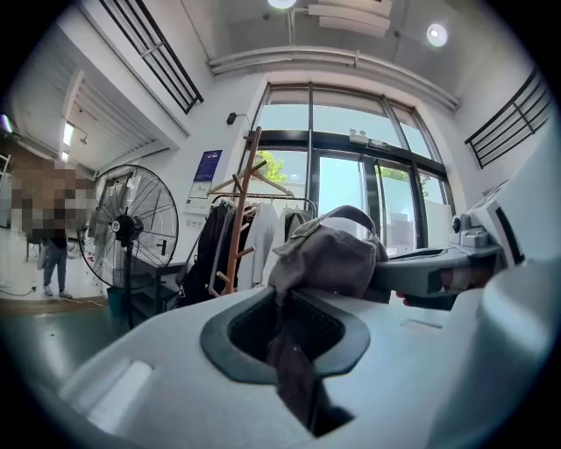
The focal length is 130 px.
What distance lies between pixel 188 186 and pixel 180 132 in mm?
998

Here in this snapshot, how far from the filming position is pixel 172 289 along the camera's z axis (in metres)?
1.066

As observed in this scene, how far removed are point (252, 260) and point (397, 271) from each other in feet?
2.809

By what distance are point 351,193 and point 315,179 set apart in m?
0.473

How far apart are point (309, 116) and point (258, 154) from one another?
1024mm

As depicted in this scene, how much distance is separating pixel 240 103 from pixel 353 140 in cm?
176.7

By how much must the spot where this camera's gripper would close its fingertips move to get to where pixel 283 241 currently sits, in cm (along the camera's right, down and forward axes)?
(0.6, 6.2, 74.4)

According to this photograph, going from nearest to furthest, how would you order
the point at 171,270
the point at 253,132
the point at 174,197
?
the point at 171,270 < the point at 174,197 < the point at 253,132

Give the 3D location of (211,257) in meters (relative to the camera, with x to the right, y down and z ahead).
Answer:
(-0.518, 0.250, 0.902)

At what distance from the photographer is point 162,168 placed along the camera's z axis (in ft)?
5.015

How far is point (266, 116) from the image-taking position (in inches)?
72.07

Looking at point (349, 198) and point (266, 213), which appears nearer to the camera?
point (266, 213)

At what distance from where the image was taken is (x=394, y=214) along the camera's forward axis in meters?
1.365

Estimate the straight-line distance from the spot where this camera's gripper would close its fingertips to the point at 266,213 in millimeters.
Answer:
969

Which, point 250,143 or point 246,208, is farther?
point 250,143

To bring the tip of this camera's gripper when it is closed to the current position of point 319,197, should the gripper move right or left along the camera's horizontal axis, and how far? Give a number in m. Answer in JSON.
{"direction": "right", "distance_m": 0.437}

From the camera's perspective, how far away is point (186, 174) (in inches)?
55.56

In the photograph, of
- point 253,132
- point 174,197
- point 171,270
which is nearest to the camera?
point 171,270

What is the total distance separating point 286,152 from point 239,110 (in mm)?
954

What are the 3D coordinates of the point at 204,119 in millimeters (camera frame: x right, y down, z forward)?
(-1214, -1653, 1597)

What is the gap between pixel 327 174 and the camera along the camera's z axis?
154.7 centimetres

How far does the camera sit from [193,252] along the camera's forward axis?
1118 millimetres

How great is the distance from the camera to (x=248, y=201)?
117.7 centimetres

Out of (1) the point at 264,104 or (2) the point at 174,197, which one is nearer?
(2) the point at 174,197

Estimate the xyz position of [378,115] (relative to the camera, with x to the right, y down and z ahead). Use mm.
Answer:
(1702, -1913, 1613)

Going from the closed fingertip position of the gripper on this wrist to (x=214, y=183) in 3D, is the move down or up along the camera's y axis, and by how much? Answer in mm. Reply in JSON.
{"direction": "up", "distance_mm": 493}

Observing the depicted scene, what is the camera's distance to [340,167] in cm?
155.6
